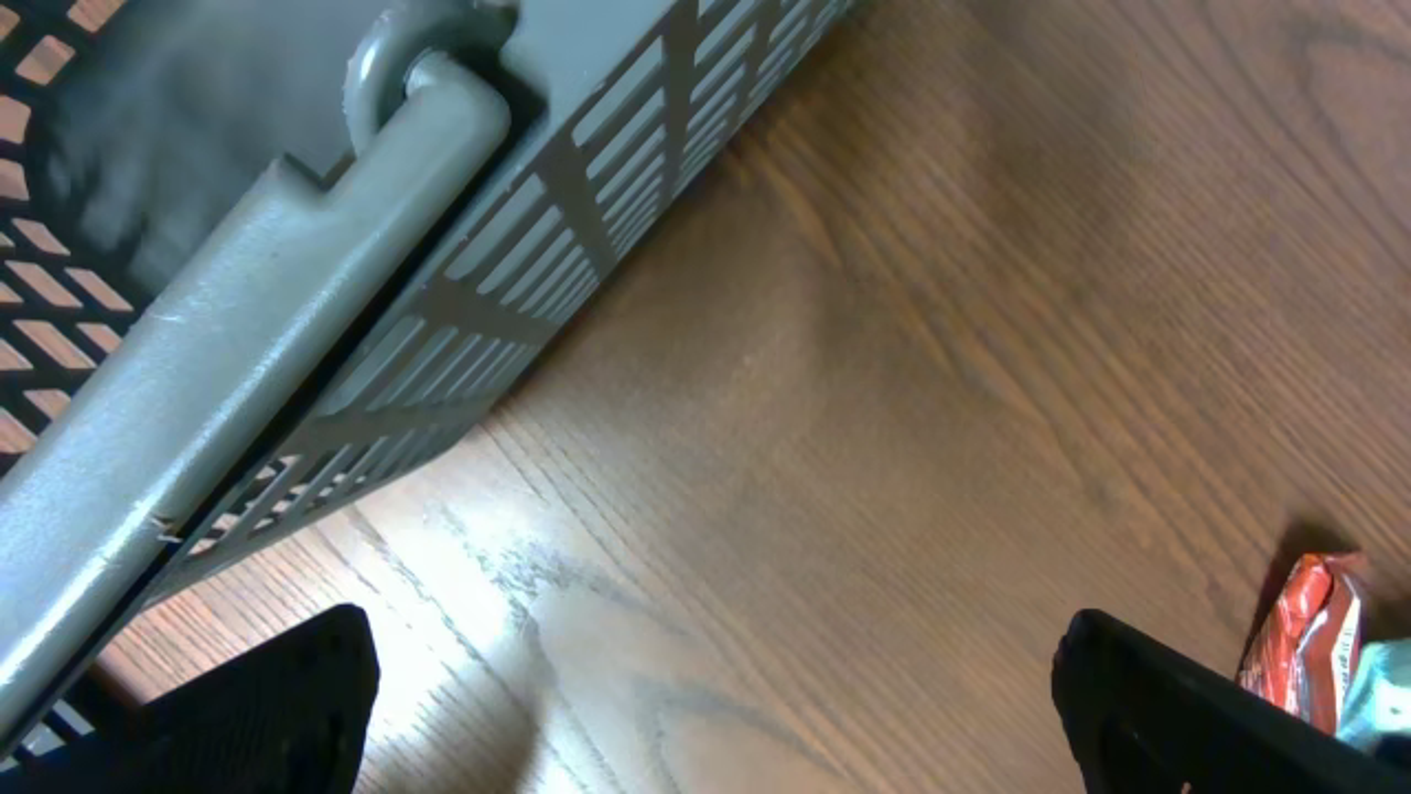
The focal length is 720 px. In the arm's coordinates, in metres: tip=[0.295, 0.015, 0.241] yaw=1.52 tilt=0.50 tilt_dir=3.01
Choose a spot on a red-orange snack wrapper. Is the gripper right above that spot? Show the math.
Red-orange snack wrapper: pixel (1301, 662)
Going straight down, the gripper lands at: (681, 491)
Gap right in the picture ≈ 0.286 m
Gap up in the picture ≈ -0.074 m
Picture right, in the arm's axes = (cos(yaw), sin(yaw)) = (cos(1.52), sin(1.52)) = (0.051, 0.999)
Picture up, in the arm's axes = (-sin(yaw), cos(yaw)) = (-0.999, 0.051)
Move = gap right × picture right + gap up × picture up = 0.286 × (0.051, 0.999) + (-0.074) × (-0.999, 0.051) = (0.089, 0.282) m
Target = tip + move = (0.295, 0.015) + (0.089, 0.282) = (0.384, 0.297) m
Length of the move = √(0.089² + 0.282²) = 0.296 m
Lined up (within 0.02 m)? 0.296 ≥ 0.02, so no
